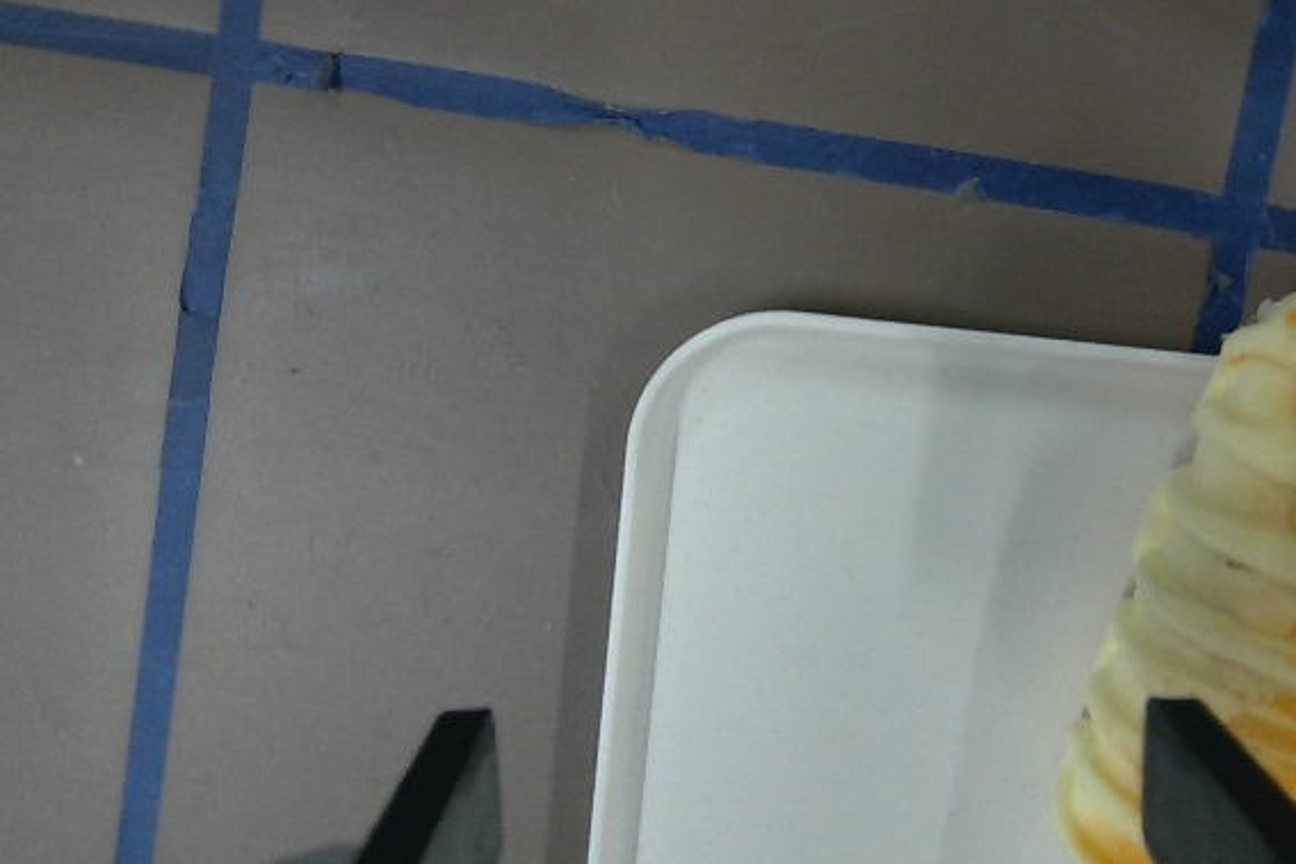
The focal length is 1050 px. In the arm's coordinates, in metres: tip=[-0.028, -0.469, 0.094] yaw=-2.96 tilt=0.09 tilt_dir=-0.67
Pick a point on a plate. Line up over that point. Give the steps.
Plate: pixel (879, 520)
Where the gripper would land: (811, 581)
Error right in the picture ≈ 0.017 m
Error up in the picture ≈ 0.015 m
Picture right, in the arm's axes = (cos(yaw), sin(yaw)) = (cos(-2.96), sin(-2.96)) = (-0.984, -0.181)
Picture up, in the arm's axes = (-sin(yaw), cos(yaw)) = (0.181, -0.984)
Move = error right · picture right + error up · picture up = 0.017 · (-0.984, -0.181) + 0.015 · (0.181, -0.984) = (-0.014, -0.018) m
New position = tip + move = (-0.028, -0.469) + (-0.014, -0.018) = (-0.042, -0.487) m
Distance to move = √((-0.014)² + (-0.018)²) = 0.023 m
Lined up before the move (within 0.02 m)? 0.023 ≥ 0.02, so no
